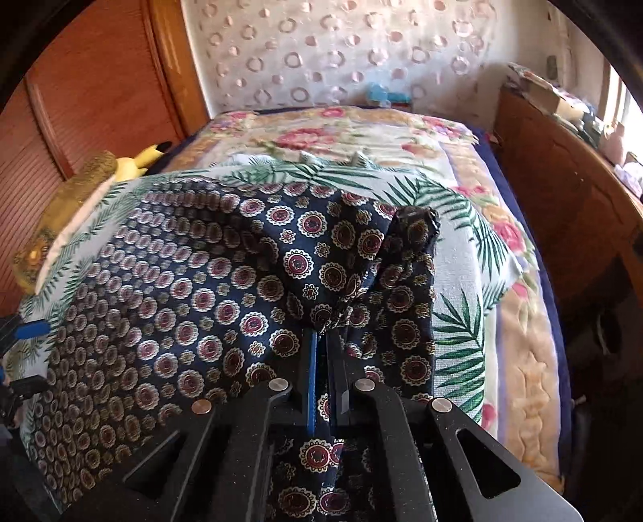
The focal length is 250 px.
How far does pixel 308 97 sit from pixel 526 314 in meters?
1.874

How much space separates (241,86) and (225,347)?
83.63 inches

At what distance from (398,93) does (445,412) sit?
1.867 m

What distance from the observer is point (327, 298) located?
14.4 cm

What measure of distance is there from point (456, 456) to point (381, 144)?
97.5cm

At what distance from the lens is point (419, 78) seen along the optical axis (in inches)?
47.94

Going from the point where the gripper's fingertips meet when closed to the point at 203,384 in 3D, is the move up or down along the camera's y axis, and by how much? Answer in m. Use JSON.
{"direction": "down", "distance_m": 0.028}

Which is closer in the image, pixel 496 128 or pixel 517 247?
pixel 517 247

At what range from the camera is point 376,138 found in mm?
864

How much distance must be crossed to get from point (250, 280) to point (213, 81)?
2.223 meters

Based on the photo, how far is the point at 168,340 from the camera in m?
0.136

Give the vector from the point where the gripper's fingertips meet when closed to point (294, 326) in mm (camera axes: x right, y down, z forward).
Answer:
(-17, -7, 13)

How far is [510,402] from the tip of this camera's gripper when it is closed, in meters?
0.381

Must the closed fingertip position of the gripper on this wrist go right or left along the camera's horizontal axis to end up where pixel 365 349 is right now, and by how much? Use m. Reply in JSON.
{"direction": "right", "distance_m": 0.022}

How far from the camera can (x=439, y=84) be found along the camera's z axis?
1210 millimetres

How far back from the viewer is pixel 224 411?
0.218 feet

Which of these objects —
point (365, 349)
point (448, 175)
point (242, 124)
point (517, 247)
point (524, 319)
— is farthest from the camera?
point (242, 124)

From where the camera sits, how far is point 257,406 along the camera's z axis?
2.56 inches

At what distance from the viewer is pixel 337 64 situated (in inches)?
50.00

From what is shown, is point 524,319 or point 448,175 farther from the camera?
point 448,175

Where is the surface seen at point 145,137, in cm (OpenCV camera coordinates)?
(-80.8, -62.9, 79.8)

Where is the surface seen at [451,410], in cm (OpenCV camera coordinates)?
(4.0, 4.3, 6.2)

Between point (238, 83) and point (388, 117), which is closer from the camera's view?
point (388, 117)

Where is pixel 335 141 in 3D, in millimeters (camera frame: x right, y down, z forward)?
(50, -517, 871)

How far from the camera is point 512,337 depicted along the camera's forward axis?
0.344 m

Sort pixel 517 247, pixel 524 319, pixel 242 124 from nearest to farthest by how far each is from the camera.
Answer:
pixel 524 319 → pixel 517 247 → pixel 242 124

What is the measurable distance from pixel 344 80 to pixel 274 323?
1.866 metres
